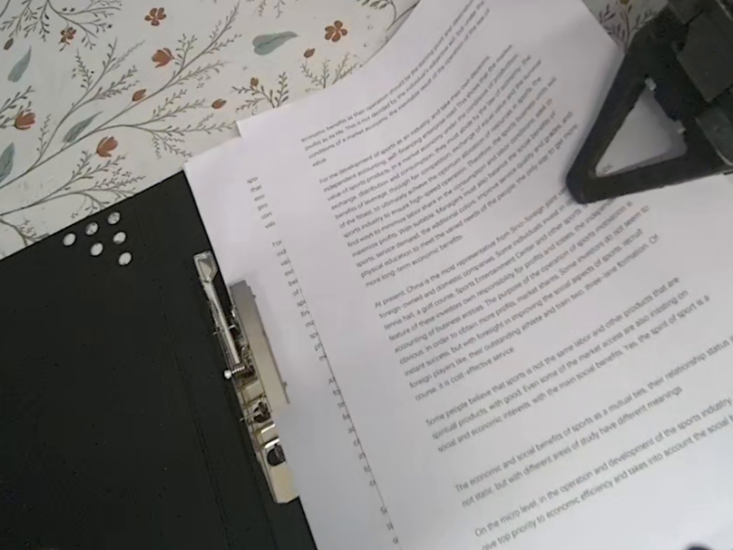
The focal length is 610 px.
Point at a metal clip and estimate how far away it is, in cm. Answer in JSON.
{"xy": [249, 361], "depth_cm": 32.3}
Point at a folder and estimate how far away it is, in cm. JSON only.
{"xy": [61, 410], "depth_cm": 33.8}
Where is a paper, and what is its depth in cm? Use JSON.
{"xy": [605, 377], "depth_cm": 29.8}
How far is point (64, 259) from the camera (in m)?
0.379
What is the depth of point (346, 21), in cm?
42.5
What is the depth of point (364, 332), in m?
0.326
